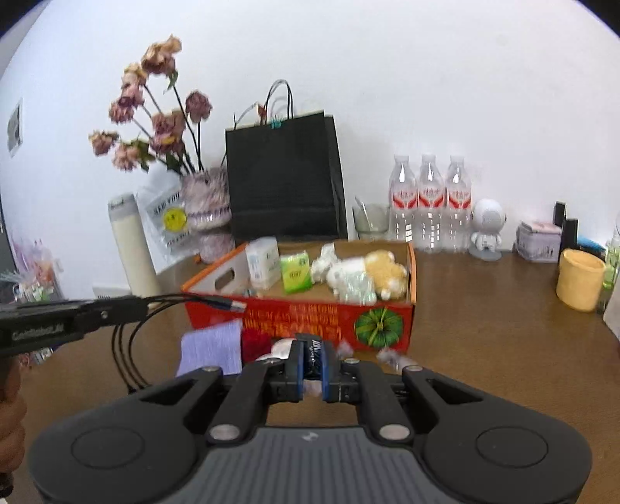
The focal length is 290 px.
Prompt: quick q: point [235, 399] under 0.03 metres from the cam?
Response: No

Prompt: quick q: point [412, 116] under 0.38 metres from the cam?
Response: No

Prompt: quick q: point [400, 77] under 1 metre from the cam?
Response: Yes

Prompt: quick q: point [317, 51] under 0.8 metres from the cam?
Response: Yes

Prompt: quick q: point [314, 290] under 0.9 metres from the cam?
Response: Yes

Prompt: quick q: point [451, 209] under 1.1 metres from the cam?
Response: Yes

